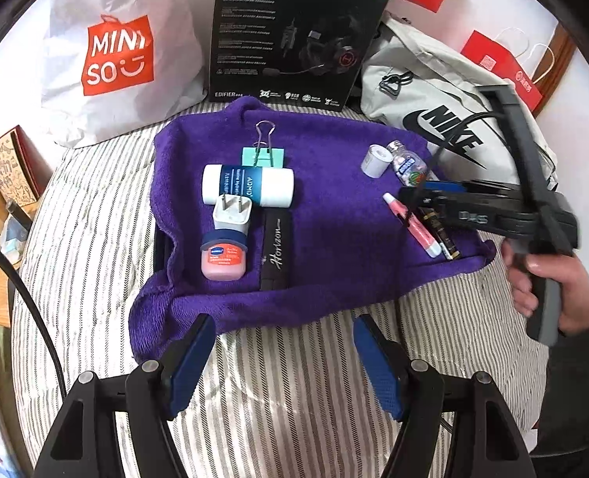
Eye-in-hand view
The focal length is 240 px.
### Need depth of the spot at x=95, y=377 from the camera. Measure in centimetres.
5.5 cm

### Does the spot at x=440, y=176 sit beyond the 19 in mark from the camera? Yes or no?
No

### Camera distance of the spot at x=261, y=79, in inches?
11.1 in

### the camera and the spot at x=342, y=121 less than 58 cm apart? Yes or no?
Yes

